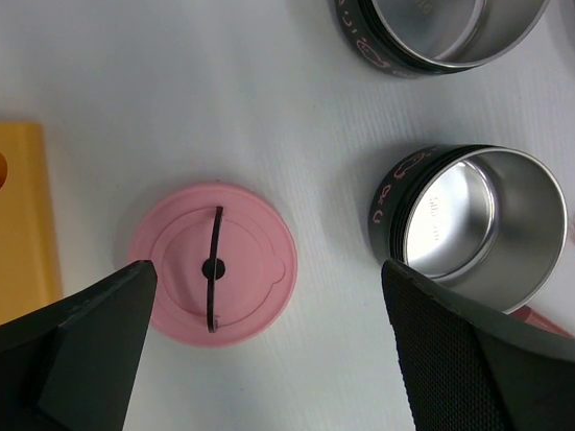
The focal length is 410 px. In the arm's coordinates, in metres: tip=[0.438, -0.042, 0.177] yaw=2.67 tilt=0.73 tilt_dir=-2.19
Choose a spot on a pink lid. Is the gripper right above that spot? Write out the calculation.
Pink lid: at (255, 272)
Going straight down, the gripper lands at: (240, 214)
Error right in the picture ~ 0.010 m
Error up in the picture ~ -0.044 m
Picture right, in the arm's axes = (cos(yaw), sin(yaw)) = (cos(2.67), sin(2.67)) = (-0.891, 0.454)
Picture up, in the arm's axes = (-sin(yaw), cos(yaw)) = (-0.454, -0.891)
Move = error right * picture right + error up * picture up = 0.010 * (-0.891, 0.454) + (-0.044) * (-0.454, -0.891) = (0.011, 0.044) m
Goal = tip + move = (0.438, -0.042) + (0.011, 0.044) = (0.449, 0.002) m
Length of the move = sqrt(0.011**2 + 0.044**2) = 0.045 m
Lined up (within 0.02 m)? 0.045 >= 0.02, so no
